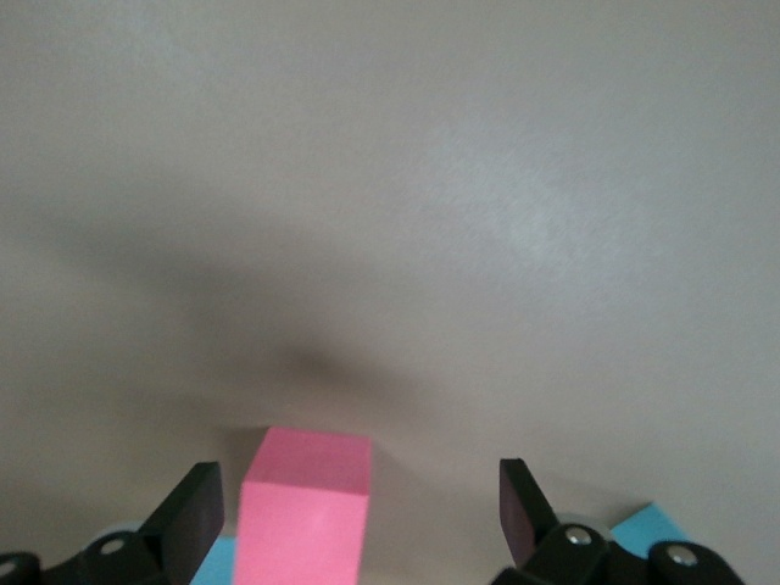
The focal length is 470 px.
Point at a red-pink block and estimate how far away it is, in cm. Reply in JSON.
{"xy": [307, 482], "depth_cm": 21.8}
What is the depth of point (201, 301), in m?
0.262
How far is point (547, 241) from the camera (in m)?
0.259
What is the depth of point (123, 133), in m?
0.249
